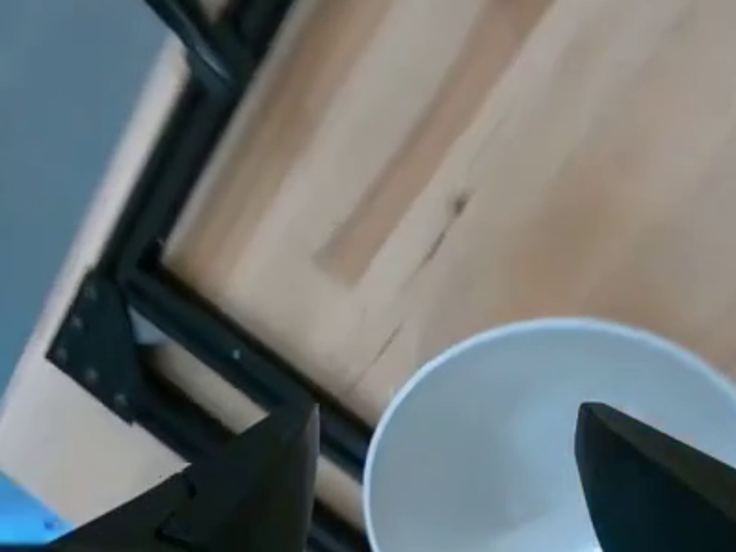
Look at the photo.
Question for the scene: gripper goes 370 mm ahead in its facing direction — is the black frame rail located at [99, 355] still beyond it? Answer: No
Is the black frame rail located at [99, 355] to the gripper's left or to its right? Answer: Left
